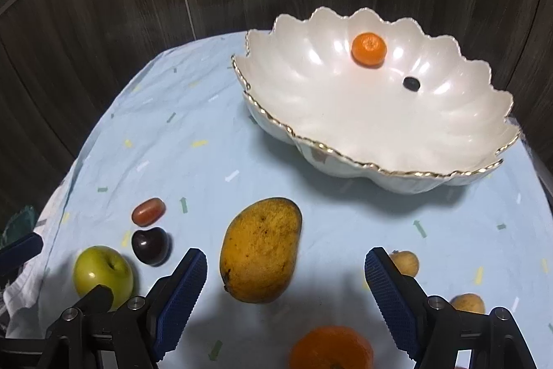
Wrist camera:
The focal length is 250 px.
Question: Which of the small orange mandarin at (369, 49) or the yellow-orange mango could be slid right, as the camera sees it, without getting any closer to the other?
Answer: the small orange mandarin

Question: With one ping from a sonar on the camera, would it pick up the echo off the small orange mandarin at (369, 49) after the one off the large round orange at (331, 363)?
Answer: yes

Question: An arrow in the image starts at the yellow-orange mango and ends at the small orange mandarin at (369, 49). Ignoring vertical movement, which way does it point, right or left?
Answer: right

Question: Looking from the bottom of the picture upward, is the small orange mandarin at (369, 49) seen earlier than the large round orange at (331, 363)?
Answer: no

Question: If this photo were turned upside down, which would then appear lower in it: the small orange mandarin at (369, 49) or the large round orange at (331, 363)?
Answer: the small orange mandarin

